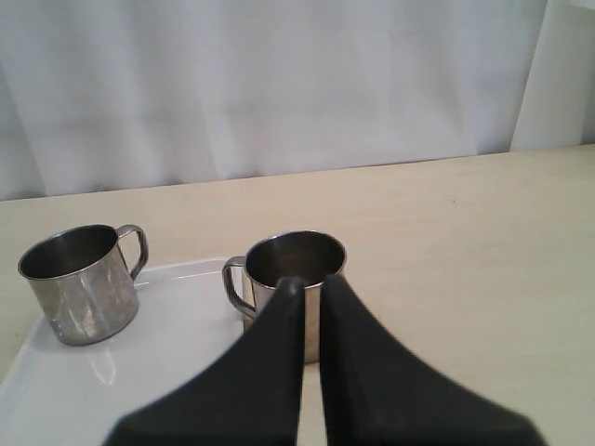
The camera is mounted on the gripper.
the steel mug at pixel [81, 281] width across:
4.5 inches.
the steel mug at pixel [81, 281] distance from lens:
15.6 inches.
